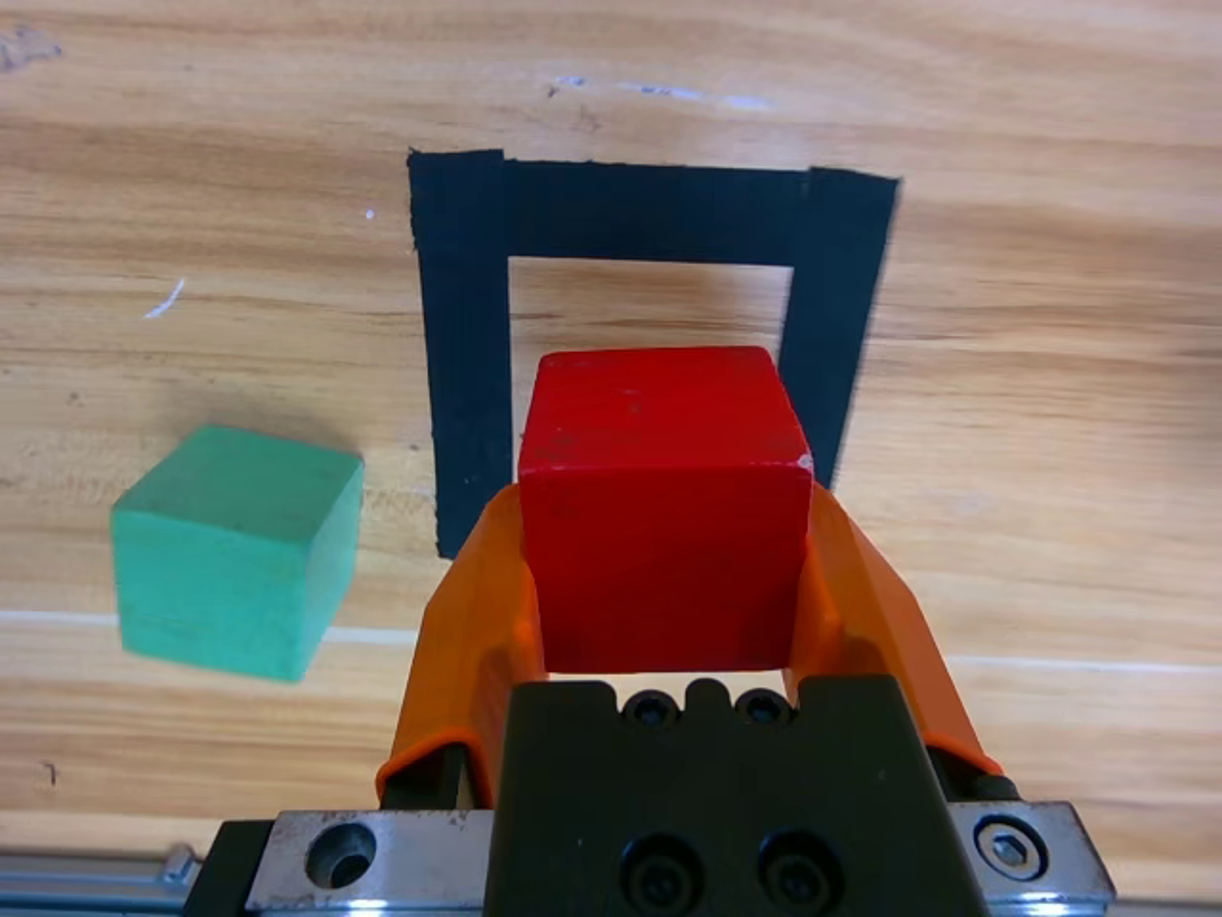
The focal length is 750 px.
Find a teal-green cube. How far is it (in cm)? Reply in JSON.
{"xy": [235, 535], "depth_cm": 15.4}
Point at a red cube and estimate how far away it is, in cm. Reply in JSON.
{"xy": [669, 469], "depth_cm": 10.0}
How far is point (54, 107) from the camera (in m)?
0.152
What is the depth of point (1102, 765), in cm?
24.0
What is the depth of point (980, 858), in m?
0.068
